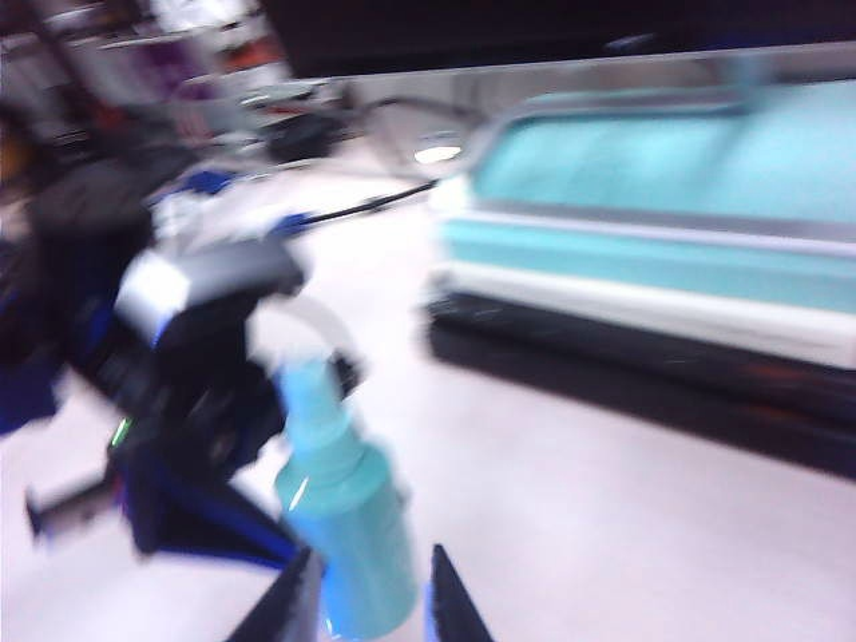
Q: How much lateral travel brings the tool tip in line with the point @ 351,522, in mm? Roughly is fine. Answer in a sentence.
A: It's 24 mm to the left.
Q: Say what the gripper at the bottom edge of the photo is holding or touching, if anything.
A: Possibly a turquoise bottle; contact is unclear
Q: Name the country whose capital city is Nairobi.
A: Kenya
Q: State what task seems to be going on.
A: Handling or grasping a bottle
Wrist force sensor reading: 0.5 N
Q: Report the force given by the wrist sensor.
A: 0.5 N
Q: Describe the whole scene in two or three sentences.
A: A blurry view shows a pale work surface with a turquoise bottle standing near the tips of a gripper and a dark robotic arm or gripper beside it. On the right is a large turquoise object with silvery edges and a black base. Cables and assorted clutter fill the background on the left.
